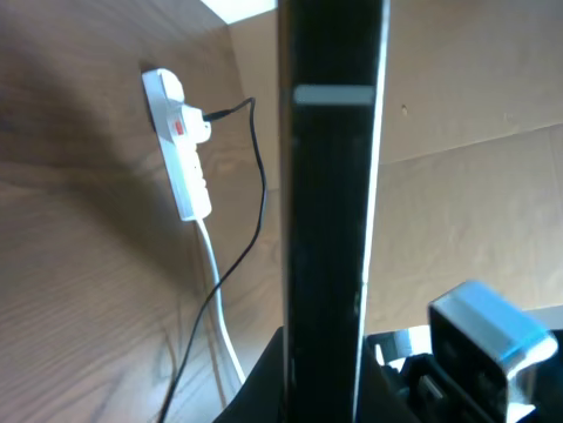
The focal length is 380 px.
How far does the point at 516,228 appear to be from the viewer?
2.732 ft

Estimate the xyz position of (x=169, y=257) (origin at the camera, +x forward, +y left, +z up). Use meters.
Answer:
(0.495, 0.139, -0.058)

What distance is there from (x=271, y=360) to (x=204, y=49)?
0.773m

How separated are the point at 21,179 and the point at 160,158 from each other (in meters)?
0.211

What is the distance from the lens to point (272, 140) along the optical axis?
95.3cm

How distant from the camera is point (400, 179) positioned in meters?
0.889

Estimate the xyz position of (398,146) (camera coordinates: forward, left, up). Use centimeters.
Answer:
(87.9, -27.7, 15.4)

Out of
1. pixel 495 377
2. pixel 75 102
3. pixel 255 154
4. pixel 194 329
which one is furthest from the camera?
pixel 255 154

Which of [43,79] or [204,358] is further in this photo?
[204,358]

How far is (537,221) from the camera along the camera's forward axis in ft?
2.681

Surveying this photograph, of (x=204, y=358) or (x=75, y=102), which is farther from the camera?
(x=204, y=358)

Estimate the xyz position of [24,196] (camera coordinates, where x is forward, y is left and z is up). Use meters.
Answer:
(0.319, 0.202, 0.012)

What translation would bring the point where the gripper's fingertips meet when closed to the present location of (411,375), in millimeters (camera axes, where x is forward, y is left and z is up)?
(105, -62, -55)

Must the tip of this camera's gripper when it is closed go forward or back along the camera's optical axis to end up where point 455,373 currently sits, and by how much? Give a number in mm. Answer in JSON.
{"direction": "forward", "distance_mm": 80}

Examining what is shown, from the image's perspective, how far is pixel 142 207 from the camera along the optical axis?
0.464m

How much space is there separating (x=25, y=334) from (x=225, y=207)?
1.398ft

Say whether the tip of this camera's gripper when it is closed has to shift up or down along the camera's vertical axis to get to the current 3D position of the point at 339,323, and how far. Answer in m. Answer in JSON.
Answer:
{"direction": "up", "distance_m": 0.017}

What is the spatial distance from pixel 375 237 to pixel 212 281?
1.552ft

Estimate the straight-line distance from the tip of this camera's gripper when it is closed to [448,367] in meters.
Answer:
0.119

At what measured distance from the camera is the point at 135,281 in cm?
42.5

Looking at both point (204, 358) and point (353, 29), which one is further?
point (204, 358)

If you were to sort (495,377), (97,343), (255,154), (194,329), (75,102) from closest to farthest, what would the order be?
(495,377), (97,343), (75,102), (194,329), (255,154)

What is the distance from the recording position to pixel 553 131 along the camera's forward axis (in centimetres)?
78.4

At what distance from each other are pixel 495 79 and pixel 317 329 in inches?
36.71

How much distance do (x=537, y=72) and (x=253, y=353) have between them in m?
0.830

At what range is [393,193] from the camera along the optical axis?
0.899m

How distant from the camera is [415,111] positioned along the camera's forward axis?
0.857 metres
